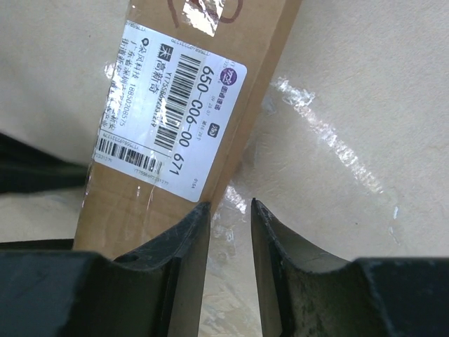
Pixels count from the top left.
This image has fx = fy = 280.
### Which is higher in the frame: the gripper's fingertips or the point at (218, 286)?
the gripper's fingertips

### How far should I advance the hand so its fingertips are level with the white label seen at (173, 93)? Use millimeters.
35 mm

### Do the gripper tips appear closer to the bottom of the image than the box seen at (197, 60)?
yes

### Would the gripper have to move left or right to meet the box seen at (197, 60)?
left

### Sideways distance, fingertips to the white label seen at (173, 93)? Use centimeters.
2.6 cm left

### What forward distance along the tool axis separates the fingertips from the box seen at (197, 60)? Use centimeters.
4.2 cm

